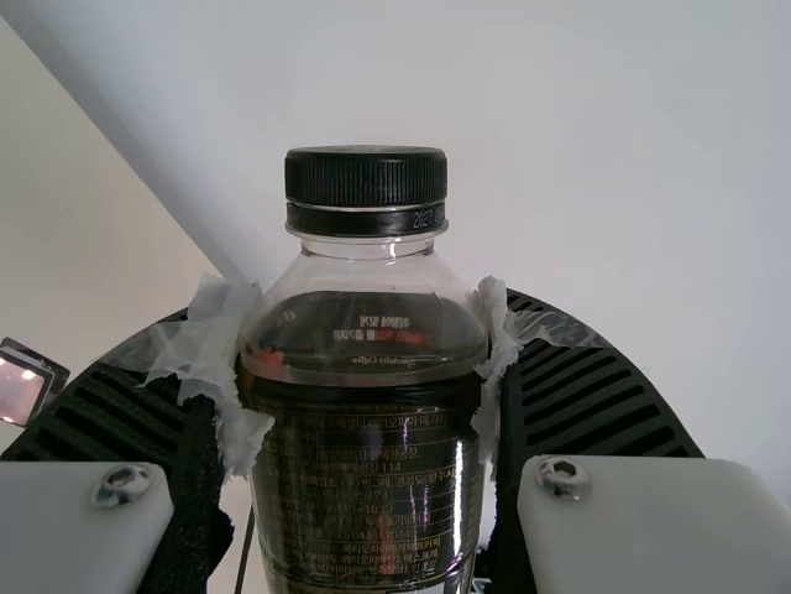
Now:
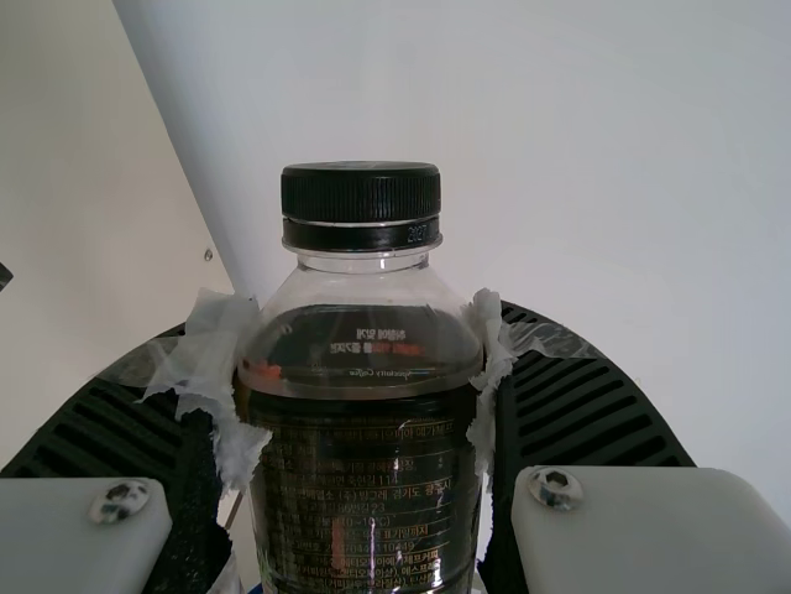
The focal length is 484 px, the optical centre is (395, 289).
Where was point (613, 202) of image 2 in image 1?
[587, 154]
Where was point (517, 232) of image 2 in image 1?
[507, 209]
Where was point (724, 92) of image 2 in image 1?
[655, 22]
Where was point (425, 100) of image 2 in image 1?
[382, 119]
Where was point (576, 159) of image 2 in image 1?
[538, 126]
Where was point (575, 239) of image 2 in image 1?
[564, 199]
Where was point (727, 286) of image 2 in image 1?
[728, 197]
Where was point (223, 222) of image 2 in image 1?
[241, 280]
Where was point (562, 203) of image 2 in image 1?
[540, 170]
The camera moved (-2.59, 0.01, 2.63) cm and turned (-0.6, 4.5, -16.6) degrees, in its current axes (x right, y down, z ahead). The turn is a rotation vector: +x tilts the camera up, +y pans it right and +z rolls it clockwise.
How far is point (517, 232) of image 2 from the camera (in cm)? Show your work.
In image 1: (507, 209)
Lens distortion: small
Without the rotation = (507, 209) rotated by (0.6, -4.5, 16.6) degrees = (487, 235)
Disparity in x = 487 − 517 = -30 px
Pixels from centre = 487 − 395 = 92 px
Depth = (focal length × move right − pixels from centre × move ahead) / disparity = (484 × (-2.59) − 92 × 2.63) / (-30) = (-1253.56 − 241.96) / (-30) = -1495.52 / (-30) = 49.9 cm
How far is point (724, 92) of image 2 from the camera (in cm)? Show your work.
In image 1: (655, 22)
Lens distortion: small
Without the rotation = (655, 22) rotated by (0.6, -4.5, 16.6) degrees = (672, 104)
Disparity in x = 672 − 724 = -52 px
Pixels from centre = 672 − 395 = 277 px
Depth = (focal length × move right − pixels from centre × move ahead) / disparity = (484 × (-2.59) − 277 × 2.63) / (-52) = (-1253.56 − 728.51) / (-52) = -1982.07 / (-52) = 38.1 cm
